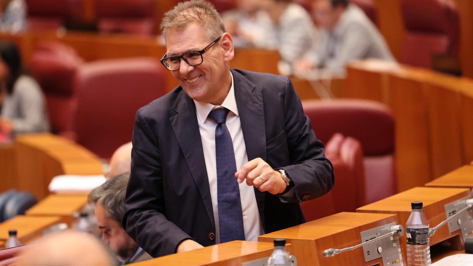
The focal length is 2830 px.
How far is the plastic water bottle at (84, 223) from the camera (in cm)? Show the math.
Opposite edges: (83, 212), (83, 231)
Real size across the line of sight ~ 6.1 cm
Apparent size = 231 - 212 = 19 px
Distance = focal length * real size / apparent size = 2830 * 6.1 / 19 = 908.6 cm
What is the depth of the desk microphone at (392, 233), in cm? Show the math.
Opposite edges: (322, 252), (403, 229)
Real size across the line of sight ~ 23.0 cm
Apparent size = sqrt((403 - 322)**2 + (252 - 229)**2) = 84 px
Distance = focal length * real size / apparent size = 2830 * 23.0 / 84 = 774.9 cm
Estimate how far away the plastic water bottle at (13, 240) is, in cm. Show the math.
Opposite edges: (12, 229), (12, 247)
Real size across the line of sight ~ 5.4 cm
Apparent size = 247 - 229 = 18 px
Distance = focal length * real size / apparent size = 2830 * 5.4 / 18 = 849.0 cm
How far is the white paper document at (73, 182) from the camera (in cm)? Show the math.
Opposite edges: (49, 183), (103, 183)
Real size across the line of sight ~ 17.5 cm
Apparent size = 103 - 49 = 54 px
Distance = focal length * real size / apparent size = 2830 * 17.5 / 54 = 917.1 cm
